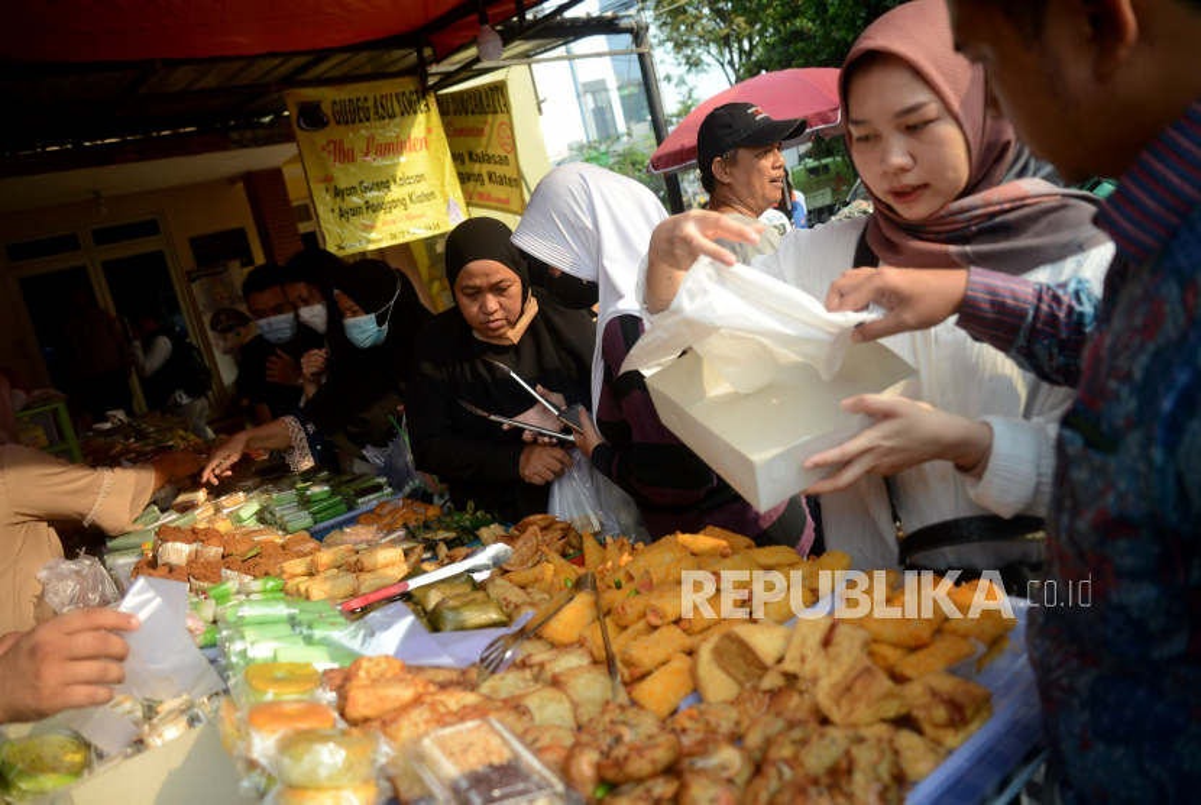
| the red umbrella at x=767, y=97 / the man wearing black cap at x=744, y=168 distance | 270 centimetres. |
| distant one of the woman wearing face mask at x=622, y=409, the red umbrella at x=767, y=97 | The red umbrella. |
